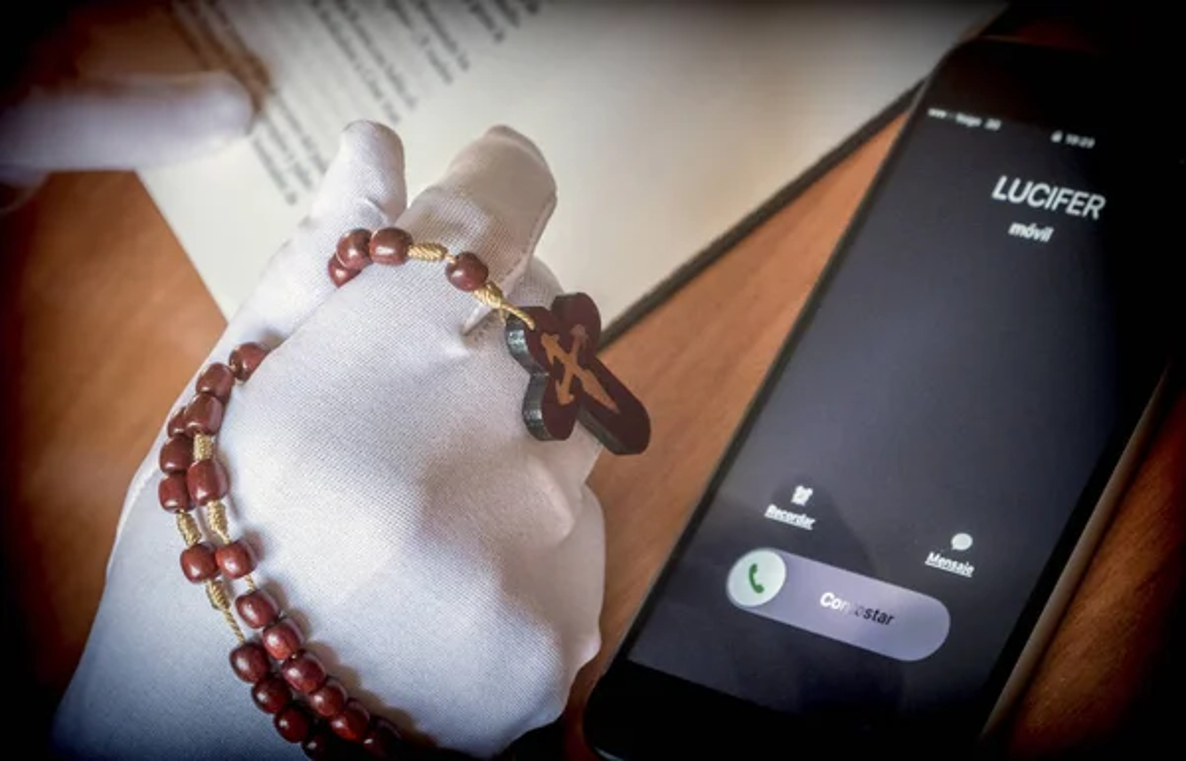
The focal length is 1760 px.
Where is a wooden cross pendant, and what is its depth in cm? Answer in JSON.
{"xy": [574, 378], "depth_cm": 28.8}
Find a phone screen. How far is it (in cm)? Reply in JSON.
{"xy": [924, 433], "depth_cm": 30.5}
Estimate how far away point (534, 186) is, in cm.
29.8
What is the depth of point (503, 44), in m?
0.38
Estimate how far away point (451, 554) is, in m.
0.27
